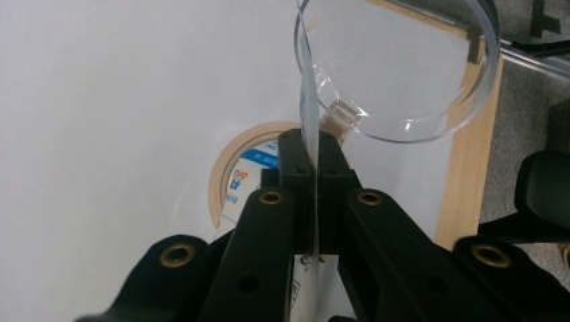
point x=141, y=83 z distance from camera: 10 in
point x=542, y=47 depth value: 42 in
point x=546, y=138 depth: 41 in
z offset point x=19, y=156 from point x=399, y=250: 7 in
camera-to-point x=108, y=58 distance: 10 in
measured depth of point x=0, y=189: 9 in
